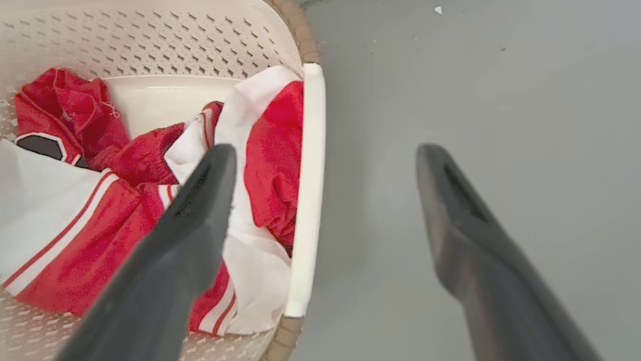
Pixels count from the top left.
Query: I want to know how far the surface at (271,71) is from the camera.
[a] 55.9 centimeters
[b] 20.6 centimeters
[c] 12.5 centimeters
[d] 34.0 centimeters
Result: [d]
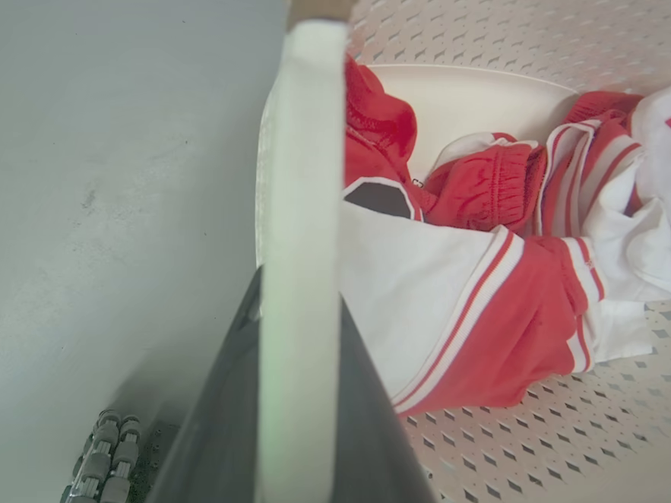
Query: I want to know how far the surface at (606,393) is from the camera.
[a] 55.6 centimeters
[b] 116.8 centimeters
[c] 26.5 centimeters
[d] 12.6 centimeters
Result: [c]
